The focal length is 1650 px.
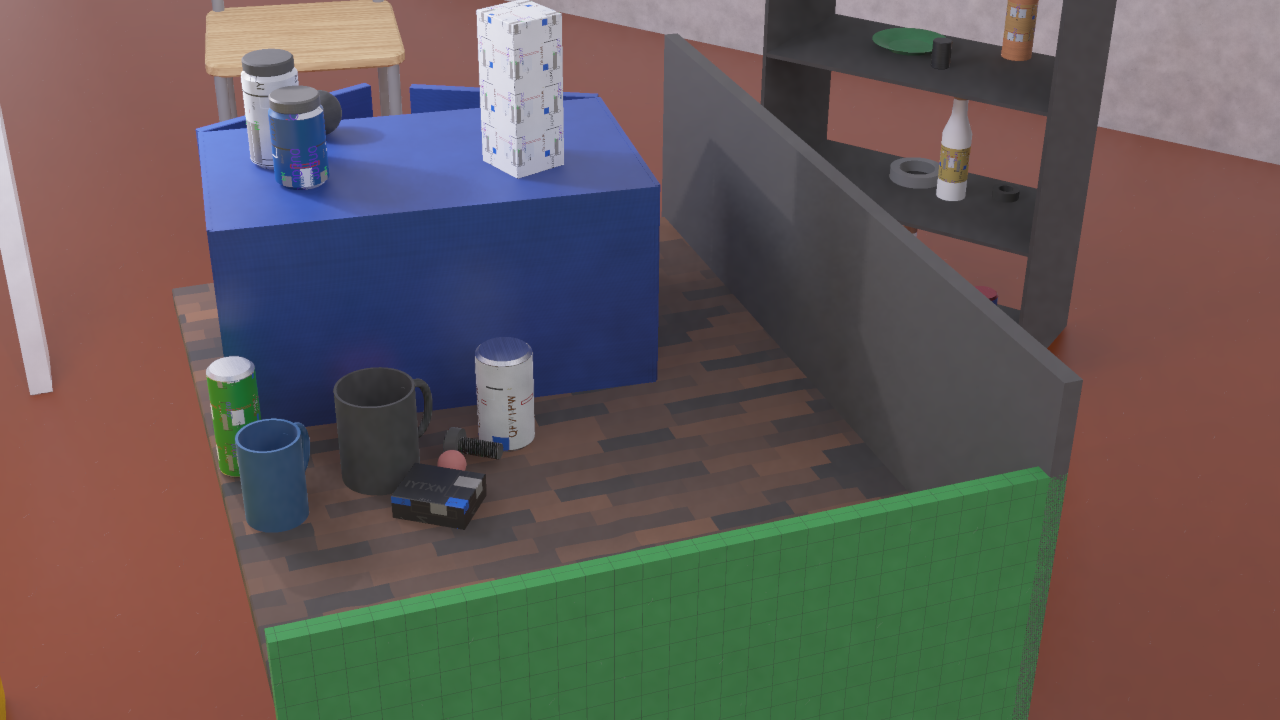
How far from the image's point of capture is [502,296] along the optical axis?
6.435 feet

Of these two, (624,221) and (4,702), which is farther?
(4,702)

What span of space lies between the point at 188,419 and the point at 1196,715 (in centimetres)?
191.2

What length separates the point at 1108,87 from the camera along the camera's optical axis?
14.857 ft

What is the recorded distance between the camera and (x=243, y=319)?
188.9cm

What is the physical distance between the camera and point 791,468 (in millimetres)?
1907

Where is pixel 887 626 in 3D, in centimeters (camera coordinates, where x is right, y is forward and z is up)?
(23.9, 159.4, -25.7)

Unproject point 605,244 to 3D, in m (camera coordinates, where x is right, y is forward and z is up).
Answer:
(-0.041, 1.963, 0.137)

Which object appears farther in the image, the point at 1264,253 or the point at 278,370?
the point at 1264,253

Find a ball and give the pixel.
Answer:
(452,460)

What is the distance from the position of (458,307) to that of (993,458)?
2.160 ft

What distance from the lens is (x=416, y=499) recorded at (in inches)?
70.66

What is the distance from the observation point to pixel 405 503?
1.800 metres

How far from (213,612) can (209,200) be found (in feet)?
3.336

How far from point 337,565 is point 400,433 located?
17.0 centimetres

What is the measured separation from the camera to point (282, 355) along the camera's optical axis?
192.4cm

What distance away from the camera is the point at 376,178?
6.425 feet

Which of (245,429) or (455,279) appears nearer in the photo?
(245,429)
